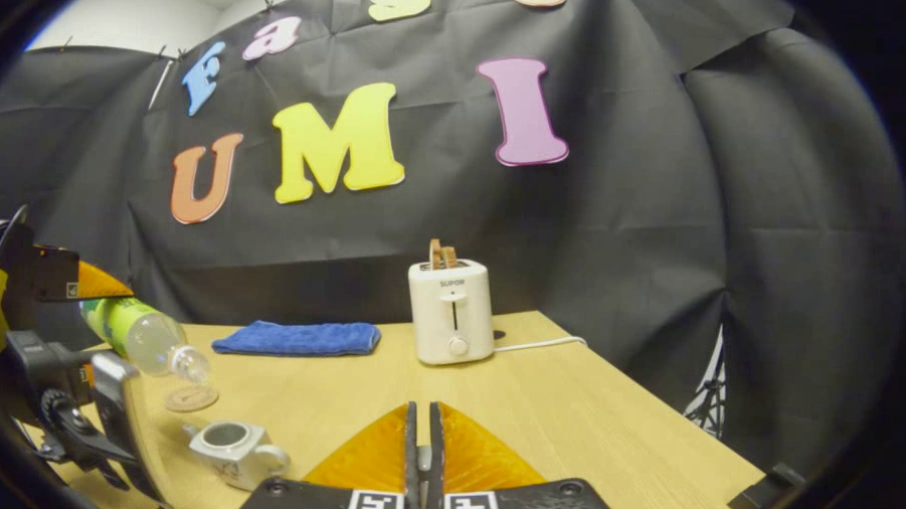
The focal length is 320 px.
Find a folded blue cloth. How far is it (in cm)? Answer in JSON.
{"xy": [300, 337], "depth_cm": 60.7}
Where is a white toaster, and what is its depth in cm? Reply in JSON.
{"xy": [449, 311], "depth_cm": 47.2}
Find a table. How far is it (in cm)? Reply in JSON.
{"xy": [586, 437], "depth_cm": 23.2}
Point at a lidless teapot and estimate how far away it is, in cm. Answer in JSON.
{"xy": [236, 450], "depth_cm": 16.9}
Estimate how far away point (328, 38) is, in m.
0.725
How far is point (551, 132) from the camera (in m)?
0.600
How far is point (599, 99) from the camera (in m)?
0.570
